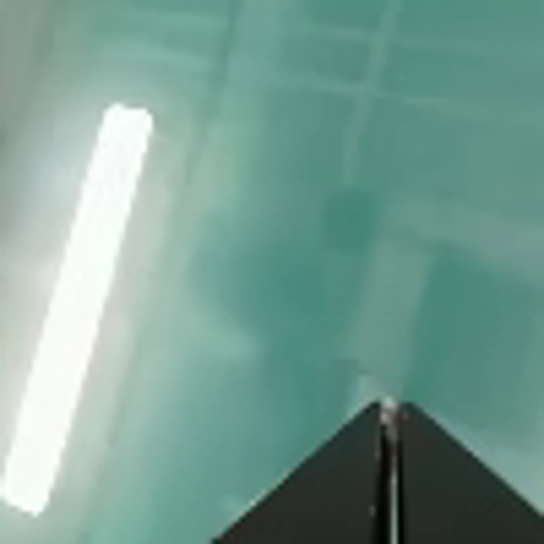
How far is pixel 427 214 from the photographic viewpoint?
51.0cm

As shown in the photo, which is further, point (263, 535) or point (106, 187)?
point (106, 187)

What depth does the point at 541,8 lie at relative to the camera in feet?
1.607

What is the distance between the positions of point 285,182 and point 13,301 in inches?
7.49

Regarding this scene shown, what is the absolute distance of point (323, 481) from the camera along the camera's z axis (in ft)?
0.458

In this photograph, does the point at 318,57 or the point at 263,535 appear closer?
the point at 263,535

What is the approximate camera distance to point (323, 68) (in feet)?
1.829

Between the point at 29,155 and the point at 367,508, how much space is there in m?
0.575

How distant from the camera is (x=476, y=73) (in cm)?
50.4

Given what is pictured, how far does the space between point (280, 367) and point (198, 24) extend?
0.181 meters

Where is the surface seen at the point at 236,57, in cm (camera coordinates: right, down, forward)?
(-1.7, -10.2, 59.3)

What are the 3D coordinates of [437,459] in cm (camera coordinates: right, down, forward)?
(1.9, 2.2, 14.6)

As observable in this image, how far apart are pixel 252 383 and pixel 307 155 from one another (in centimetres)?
10.5

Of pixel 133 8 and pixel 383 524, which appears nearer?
pixel 383 524

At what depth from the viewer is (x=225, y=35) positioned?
0.601 m

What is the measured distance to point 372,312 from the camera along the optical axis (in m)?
0.521

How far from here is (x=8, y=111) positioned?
2.300 ft

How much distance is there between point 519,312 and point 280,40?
0.183 m

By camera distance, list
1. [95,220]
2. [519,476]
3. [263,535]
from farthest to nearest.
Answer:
1. [95,220]
2. [519,476]
3. [263,535]

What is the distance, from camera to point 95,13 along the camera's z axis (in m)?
0.665

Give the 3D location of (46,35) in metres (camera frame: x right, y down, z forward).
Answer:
(-0.124, -0.130, 0.689)

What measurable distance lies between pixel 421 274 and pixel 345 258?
0.040 meters

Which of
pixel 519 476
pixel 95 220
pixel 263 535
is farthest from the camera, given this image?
pixel 95 220
